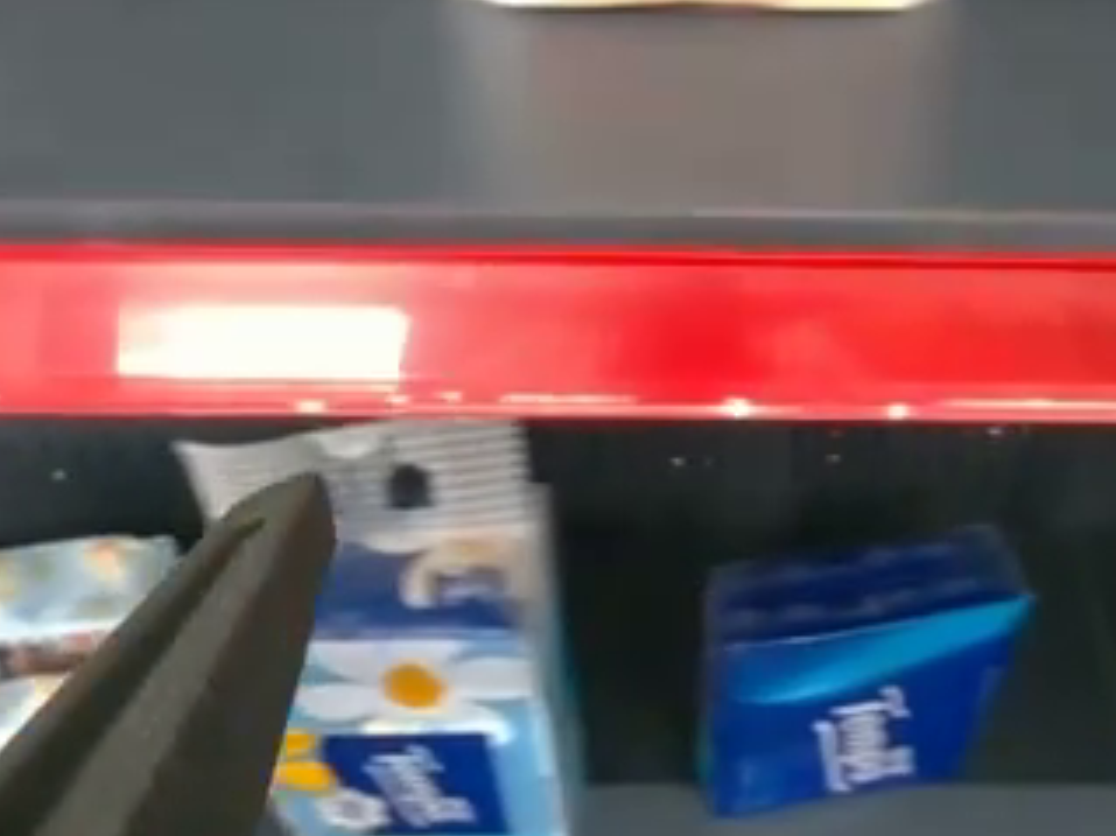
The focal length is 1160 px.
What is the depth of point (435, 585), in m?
0.47
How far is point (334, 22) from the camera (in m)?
0.34
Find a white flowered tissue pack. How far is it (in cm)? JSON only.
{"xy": [418, 746], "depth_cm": 50.5}
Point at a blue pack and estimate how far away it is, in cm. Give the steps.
Location: (862, 673)
Endpoints: (705, 694), (1009, 648)
Span in the image = √((1009 - 705)² + (694 - 648)²) = 307 px
True span ≈ 14.8 cm
Distance = focal length · true span / span in the image = 1160 · 14.8 / 307 = 55.9 cm
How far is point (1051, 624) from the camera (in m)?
0.71
